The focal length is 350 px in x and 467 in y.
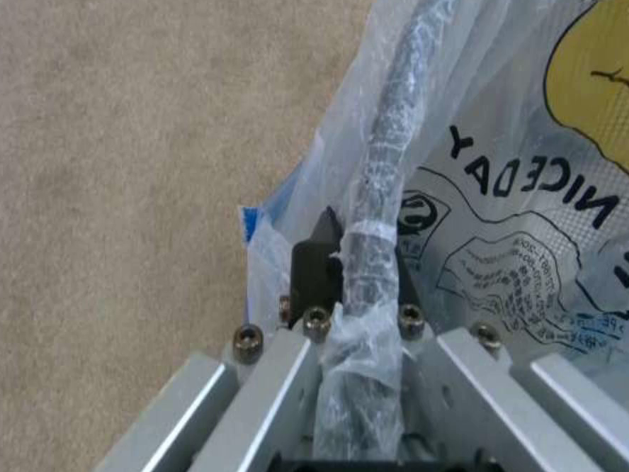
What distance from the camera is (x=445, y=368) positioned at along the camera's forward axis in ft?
0.284

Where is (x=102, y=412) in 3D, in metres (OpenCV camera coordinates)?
(-0.204, 0.128, 0.326)

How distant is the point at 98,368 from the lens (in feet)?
1.098

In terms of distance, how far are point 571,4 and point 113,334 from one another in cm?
40.0

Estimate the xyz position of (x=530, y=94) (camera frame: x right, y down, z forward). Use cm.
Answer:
(11.1, -5.5, 17.7)

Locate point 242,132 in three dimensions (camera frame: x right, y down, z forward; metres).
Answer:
(-0.088, -0.096, 0.426)

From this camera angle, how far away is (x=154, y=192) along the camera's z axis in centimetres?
39.0

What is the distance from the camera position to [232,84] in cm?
44.4

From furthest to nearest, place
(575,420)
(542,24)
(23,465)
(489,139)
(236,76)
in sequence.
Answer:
(236,76) → (23,465) → (489,139) → (542,24) → (575,420)

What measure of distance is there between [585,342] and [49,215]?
1.615ft

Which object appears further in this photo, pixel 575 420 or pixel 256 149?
pixel 256 149

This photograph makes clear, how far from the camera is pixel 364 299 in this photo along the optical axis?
0.347ft

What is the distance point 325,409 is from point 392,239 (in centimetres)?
4.3

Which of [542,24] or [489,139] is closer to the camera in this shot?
[542,24]

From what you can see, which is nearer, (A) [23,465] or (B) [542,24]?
(B) [542,24]

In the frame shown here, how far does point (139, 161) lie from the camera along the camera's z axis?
1.311 feet

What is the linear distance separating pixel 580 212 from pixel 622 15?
0.267ft

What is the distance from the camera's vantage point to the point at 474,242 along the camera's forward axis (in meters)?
0.231

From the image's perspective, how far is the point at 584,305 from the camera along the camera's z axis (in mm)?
215

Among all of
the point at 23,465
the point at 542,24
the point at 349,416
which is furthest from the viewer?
the point at 23,465

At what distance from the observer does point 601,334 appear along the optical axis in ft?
0.704

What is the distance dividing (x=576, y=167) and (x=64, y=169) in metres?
0.475

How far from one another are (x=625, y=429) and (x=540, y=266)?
17.8 centimetres
